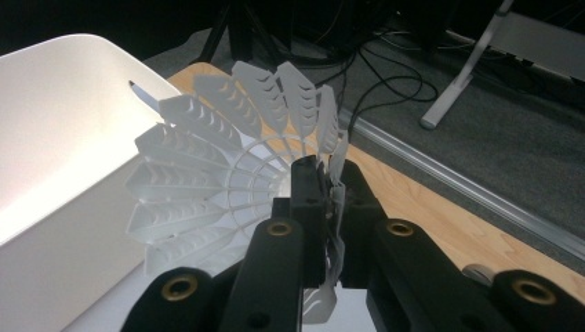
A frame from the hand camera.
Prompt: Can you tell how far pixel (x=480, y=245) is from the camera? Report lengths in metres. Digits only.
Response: 0.365

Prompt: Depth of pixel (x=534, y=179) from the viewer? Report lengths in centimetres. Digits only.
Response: 119.8

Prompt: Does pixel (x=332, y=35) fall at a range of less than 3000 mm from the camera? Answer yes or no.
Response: Yes

